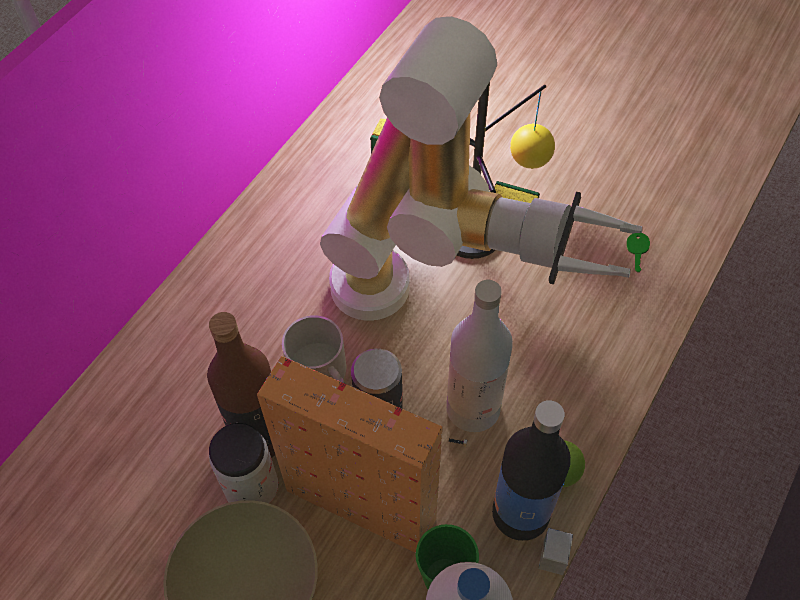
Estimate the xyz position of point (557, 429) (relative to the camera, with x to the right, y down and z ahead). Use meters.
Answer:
(0.165, 0.135, 0.975)

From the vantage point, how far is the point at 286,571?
117.9cm

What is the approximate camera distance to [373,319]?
137.8 centimetres

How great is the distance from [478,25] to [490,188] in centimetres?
60.2

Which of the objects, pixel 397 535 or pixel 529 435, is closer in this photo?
pixel 529 435

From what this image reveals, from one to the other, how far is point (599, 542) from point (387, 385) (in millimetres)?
885

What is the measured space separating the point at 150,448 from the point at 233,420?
7.31 inches

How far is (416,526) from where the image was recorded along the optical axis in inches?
43.68

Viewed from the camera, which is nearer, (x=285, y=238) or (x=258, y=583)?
(x=258, y=583)

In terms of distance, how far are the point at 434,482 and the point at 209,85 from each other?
24.98 inches

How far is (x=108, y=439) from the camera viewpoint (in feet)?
4.222

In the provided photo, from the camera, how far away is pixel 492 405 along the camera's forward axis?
122.8 cm

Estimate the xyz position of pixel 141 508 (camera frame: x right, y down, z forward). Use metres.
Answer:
(-0.342, 0.275, 1.234)

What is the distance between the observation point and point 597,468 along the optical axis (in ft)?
4.124

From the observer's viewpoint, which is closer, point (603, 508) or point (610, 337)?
point (610, 337)

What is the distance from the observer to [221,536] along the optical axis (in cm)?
118.4

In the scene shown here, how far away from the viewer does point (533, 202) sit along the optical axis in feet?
3.521
